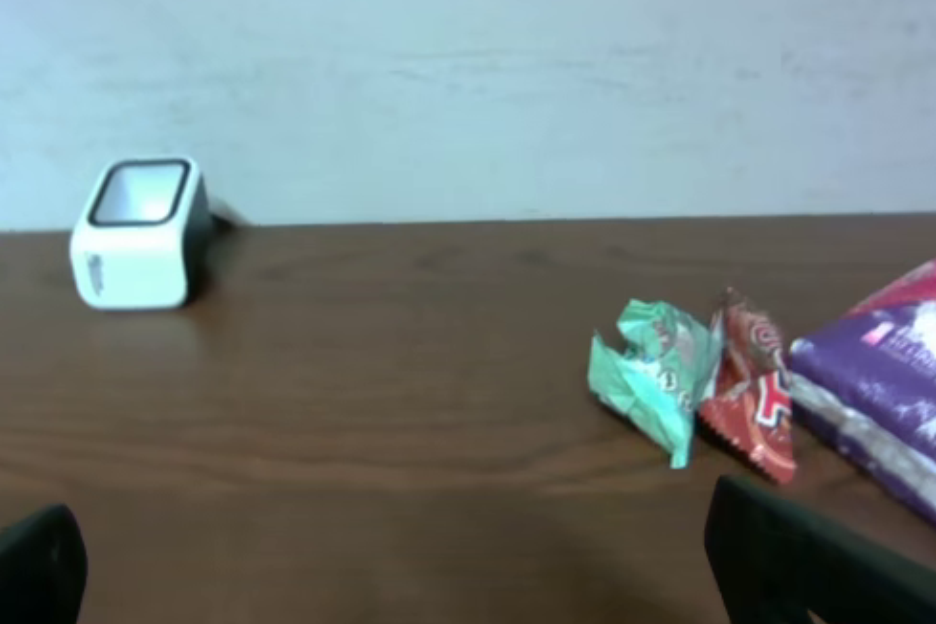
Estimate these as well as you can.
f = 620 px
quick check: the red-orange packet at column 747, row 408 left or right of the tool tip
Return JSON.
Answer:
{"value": "right"}
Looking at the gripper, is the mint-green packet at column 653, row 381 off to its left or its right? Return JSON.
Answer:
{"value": "right"}
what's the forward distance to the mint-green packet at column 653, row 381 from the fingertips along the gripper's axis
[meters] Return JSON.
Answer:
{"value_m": 0.209}
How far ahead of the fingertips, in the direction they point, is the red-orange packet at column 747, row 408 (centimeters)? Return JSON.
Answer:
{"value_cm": 19.0}
